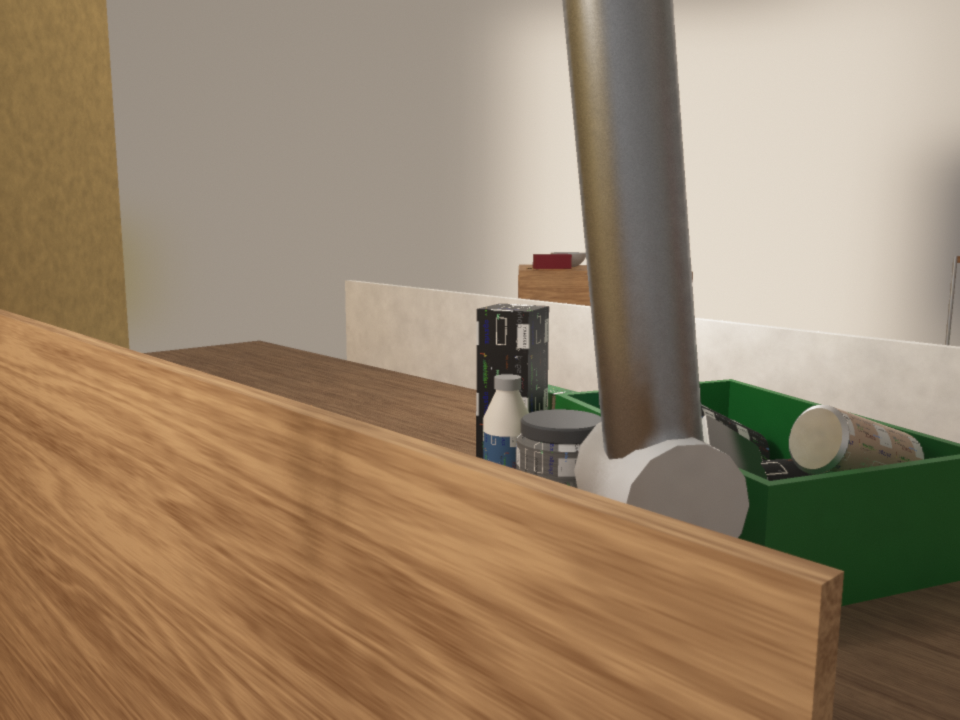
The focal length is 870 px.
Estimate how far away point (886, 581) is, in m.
0.774
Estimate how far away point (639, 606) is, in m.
0.431
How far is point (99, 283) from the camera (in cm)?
524.0
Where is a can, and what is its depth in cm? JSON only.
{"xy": [846, 442], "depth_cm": 78.1}
